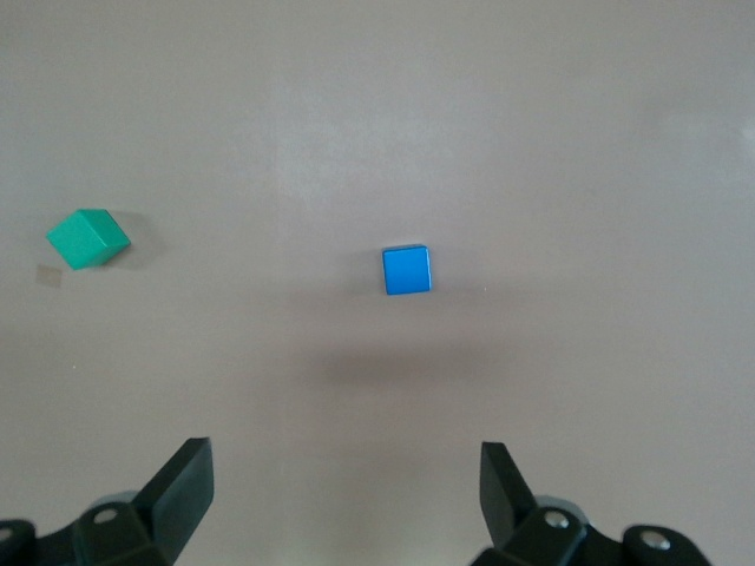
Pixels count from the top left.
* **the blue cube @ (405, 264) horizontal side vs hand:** Right
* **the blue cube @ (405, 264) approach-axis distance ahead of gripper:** 35 centimeters
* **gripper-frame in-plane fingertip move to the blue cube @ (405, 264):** Right: 4 centimeters / up: 4 centimeters
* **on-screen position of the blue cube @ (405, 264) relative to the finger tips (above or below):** Above
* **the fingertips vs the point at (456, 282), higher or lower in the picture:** Lower
